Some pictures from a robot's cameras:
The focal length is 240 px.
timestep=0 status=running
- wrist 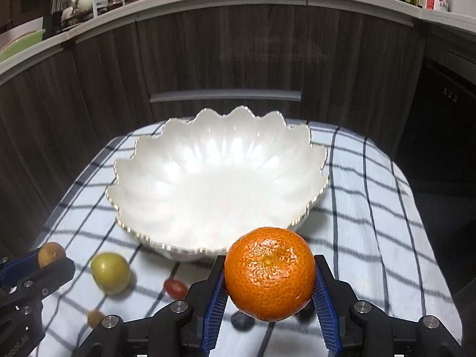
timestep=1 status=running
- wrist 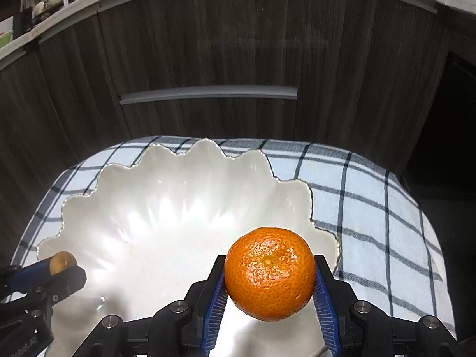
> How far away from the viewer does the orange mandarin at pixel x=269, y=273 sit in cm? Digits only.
9.2
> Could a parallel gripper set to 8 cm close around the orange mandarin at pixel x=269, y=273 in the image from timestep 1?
yes
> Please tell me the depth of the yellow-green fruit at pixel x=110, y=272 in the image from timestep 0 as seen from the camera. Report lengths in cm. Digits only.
19.6
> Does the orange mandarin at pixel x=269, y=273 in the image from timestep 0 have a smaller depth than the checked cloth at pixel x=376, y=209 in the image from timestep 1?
yes
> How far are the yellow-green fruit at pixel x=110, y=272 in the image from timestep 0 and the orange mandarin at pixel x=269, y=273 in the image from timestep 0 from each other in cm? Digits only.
19.8
